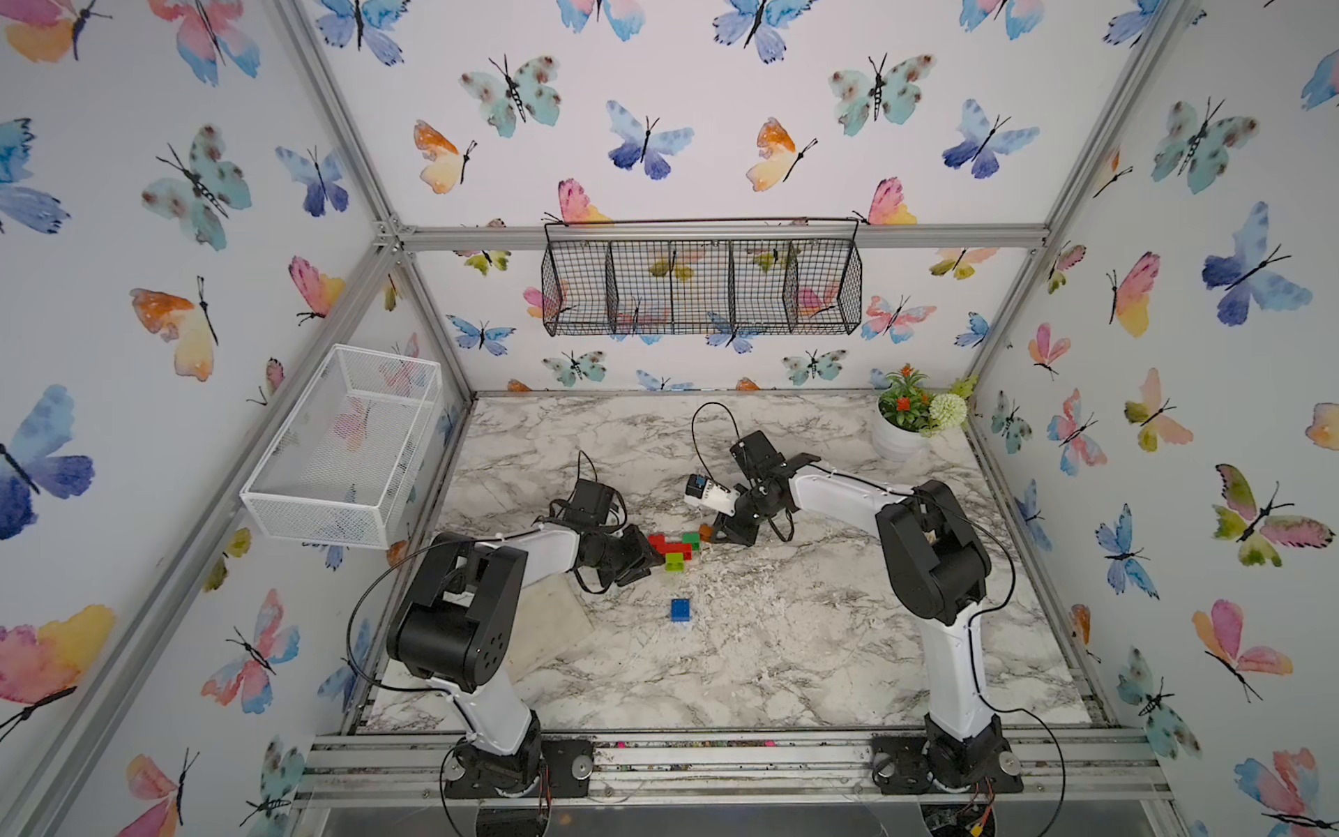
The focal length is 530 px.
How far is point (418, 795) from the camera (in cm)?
73.2
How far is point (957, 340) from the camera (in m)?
1.162
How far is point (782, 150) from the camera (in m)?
0.865
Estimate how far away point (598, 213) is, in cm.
94.6
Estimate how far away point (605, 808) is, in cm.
74.1
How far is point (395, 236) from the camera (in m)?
0.937
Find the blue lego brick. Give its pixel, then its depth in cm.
(681, 608), 89.5 cm
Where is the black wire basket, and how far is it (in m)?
(633, 275), 0.992 m
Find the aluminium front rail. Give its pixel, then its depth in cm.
(333, 770), 76.4 cm
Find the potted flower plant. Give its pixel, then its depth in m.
(906, 417), 1.007 m
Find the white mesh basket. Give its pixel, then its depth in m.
(353, 447), 0.885 m
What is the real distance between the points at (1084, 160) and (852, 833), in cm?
108.2
